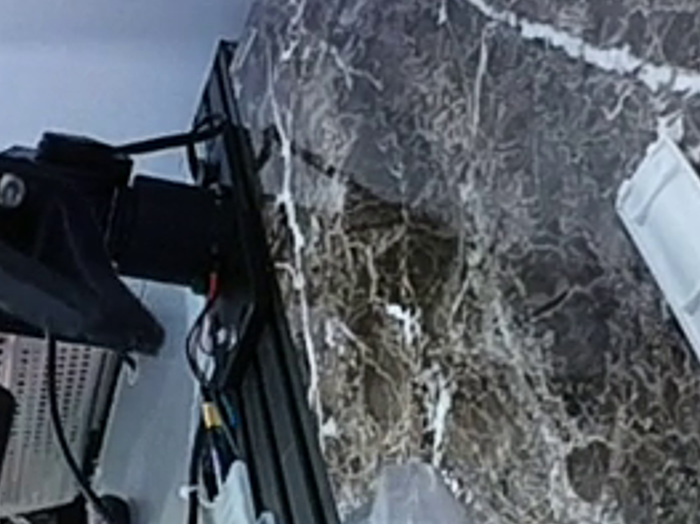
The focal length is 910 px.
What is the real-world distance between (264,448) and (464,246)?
0.196 m

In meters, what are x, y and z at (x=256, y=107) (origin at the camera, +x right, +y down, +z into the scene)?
(-0.059, -0.097, 0.568)

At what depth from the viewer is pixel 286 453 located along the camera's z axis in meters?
0.419

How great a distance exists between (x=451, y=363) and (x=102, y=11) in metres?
0.484

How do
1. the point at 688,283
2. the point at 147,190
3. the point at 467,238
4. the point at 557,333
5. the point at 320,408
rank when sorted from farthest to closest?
the point at 147,190
the point at 320,408
the point at 467,238
the point at 557,333
the point at 688,283

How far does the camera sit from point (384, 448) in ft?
1.064

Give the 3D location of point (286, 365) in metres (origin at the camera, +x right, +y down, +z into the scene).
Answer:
(-0.031, 0.050, 0.435)

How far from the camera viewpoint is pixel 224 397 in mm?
512

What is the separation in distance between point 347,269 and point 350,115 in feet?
0.252

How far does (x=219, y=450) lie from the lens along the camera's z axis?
19.98 inches

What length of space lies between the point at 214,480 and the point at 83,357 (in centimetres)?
45.0

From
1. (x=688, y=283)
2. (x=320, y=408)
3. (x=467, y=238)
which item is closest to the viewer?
(x=688, y=283)

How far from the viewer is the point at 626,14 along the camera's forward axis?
232 millimetres

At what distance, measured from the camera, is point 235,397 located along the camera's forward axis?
1.654 feet

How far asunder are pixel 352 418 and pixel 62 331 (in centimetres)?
23.4

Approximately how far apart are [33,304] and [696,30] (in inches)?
6.41

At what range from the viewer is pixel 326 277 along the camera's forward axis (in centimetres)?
40.7

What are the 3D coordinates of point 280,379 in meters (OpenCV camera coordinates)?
(-0.034, 0.057, 0.442)

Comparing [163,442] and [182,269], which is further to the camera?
[163,442]

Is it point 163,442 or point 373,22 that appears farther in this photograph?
point 163,442

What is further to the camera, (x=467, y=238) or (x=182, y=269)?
(x=182, y=269)

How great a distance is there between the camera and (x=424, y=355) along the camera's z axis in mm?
307

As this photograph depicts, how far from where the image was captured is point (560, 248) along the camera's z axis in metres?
0.245
